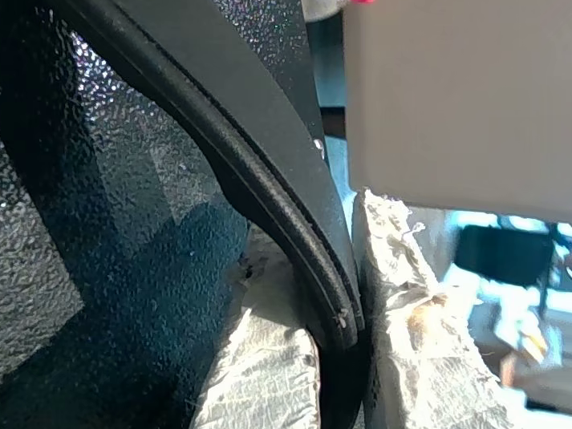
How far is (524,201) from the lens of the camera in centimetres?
59.1

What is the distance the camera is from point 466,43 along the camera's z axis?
557 mm

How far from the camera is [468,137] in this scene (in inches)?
23.00

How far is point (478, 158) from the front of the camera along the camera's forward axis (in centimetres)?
58.8

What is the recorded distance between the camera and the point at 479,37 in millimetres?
550

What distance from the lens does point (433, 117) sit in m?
0.593

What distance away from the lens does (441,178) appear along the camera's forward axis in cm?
60.8

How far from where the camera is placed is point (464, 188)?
1.983 ft
